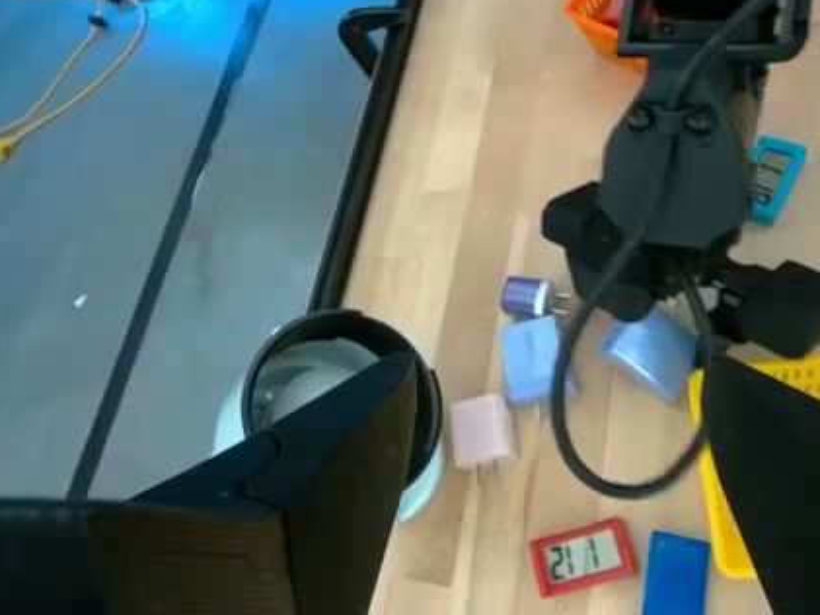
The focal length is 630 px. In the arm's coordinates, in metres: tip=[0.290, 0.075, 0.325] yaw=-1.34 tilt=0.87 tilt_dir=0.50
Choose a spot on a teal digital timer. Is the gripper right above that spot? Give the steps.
Teal digital timer: pixel (770, 178)
Where the gripper would land: (680, 537)
Offset right in the image ≈ 0.096 m
Offset up in the image ≈ 0.239 m
Image right, in the arm's axes = (cos(yaw), sin(yaw)) = (cos(-1.34), sin(-1.34)) = (0.229, -0.973)
Image up, in the arm's axes = (-sin(yaw), cos(yaw)) = (0.973, 0.229)
Move = offset right × image right + offset up × image up = 0.096 × (0.229, -0.973) + 0.239 × (0.973, 0.229) = (0.255, -0.039) m
Target = tip + move = (0.290, 0.075) + (0.255, -0.039) = (0.545, 0.036) m
Length of the move = √(0.255² + (-0.039)²) = 0.258 m
Lined up (within 0.02 m)? 0.258 ≥ 0.02, so no
